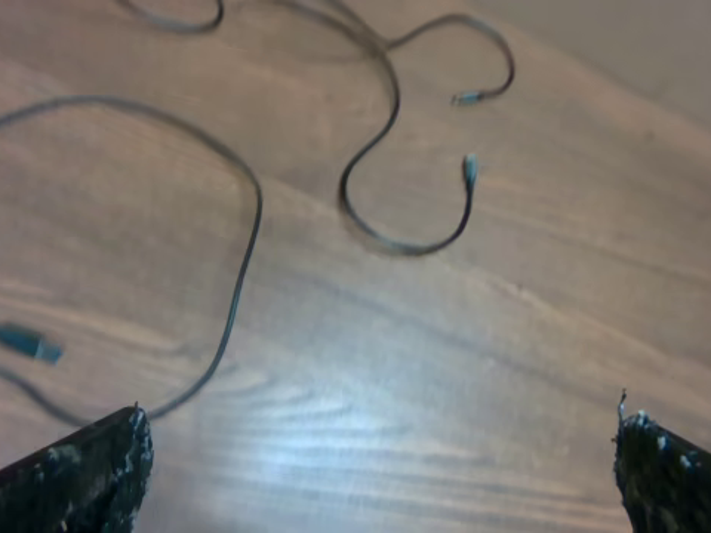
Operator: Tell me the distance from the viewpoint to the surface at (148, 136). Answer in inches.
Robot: 16.8
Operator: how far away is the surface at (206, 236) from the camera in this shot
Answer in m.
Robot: 0.405
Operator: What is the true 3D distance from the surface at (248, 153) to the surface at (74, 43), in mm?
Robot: 181
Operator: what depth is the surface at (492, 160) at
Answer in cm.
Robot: 51.6
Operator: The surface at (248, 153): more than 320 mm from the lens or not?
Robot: yes
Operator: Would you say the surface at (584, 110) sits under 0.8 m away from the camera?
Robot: yes
